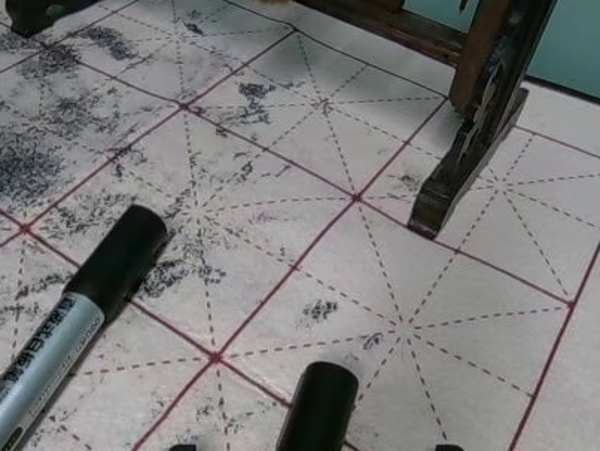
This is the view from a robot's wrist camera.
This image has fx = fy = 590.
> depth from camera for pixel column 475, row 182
roughly 27.8 cm
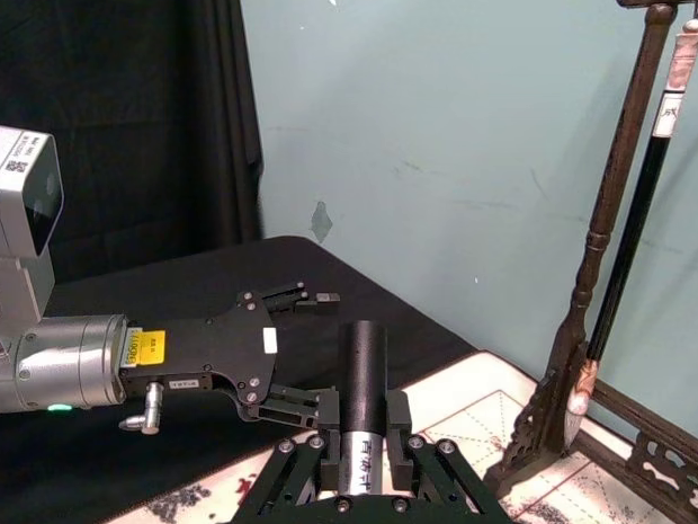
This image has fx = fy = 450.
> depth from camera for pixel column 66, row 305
roughly 58.2 cm
